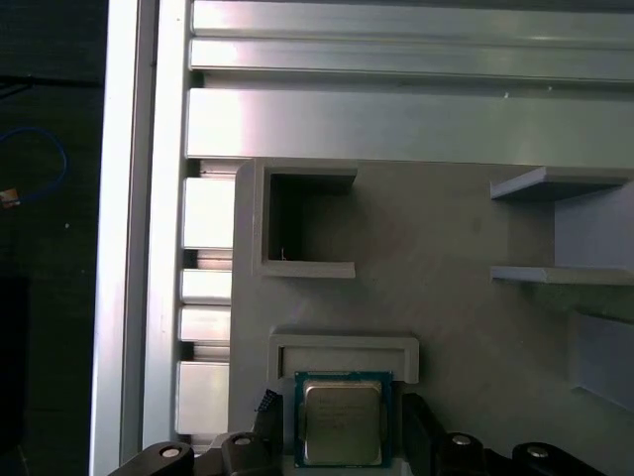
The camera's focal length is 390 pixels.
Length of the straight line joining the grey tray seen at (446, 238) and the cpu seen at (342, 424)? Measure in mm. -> It's about 85 mm.
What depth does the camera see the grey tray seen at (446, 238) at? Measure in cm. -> Somewhere near 16.4 cm.
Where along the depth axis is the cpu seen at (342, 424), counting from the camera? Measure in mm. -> Its depth is about 147 mm.
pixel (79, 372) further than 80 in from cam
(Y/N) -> N
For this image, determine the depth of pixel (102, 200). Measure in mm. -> Its depth is about 171 mm.
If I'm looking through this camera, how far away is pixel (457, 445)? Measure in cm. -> Around 10.5 cm.
